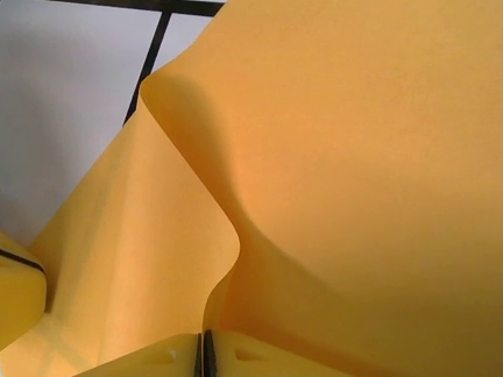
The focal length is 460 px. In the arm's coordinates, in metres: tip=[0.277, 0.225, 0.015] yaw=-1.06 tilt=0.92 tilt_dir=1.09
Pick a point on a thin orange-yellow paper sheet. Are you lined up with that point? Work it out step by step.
Thin orange-yellow paper sheet: at (345, 165)
Going straight down, the gripper lands at: (221, 355)
Gap right in the image ≈ 0.031 m
Gap up in the image ≈ 0.035 m
Image right, in the arm's axes = (cos(yaw), sin(yaw)) = (cos(-1.06), sin(-1.06)) = (0.489, -0.872)
Image up, in the arm's axes = (-sin(yaw), cos(yaw)) = (0.872, 0.489)
Move = gap right × image right + gap up × image up = 0.031 × (0.489, -0.872) + 0.035 × (0.872, 0.489) = (0.046, -0.010) m
Target = tip + move = (0.277, 0.225) + (0.046, -0.010) = (0.323, 0.215) m
Length of the move = √(0.046² + (-0.010)²) = 0.047 m
Lined up (within 0.02 m)? 0.047 ≥ 0.02, so no
